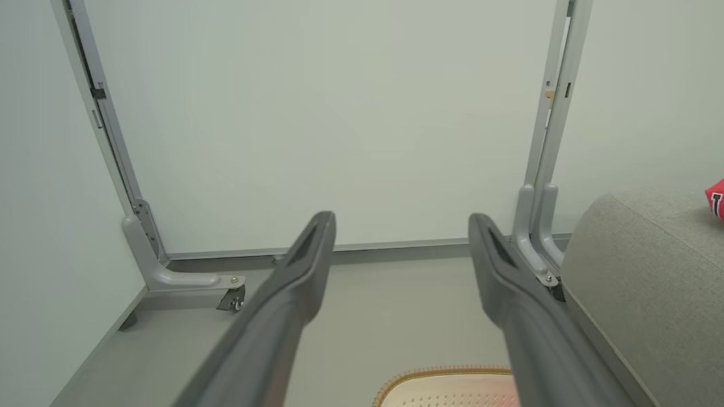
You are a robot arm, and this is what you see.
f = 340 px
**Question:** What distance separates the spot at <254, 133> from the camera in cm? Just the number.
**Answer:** 77.8

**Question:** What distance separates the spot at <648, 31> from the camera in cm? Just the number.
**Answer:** 69.8

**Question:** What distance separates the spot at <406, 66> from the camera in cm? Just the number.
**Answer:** 72.6

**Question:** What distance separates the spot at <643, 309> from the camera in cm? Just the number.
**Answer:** 46.1

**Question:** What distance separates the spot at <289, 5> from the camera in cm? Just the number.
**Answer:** 66.8

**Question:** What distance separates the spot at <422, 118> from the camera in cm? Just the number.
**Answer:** 77.4

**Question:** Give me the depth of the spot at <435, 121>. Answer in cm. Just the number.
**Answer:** 78.0

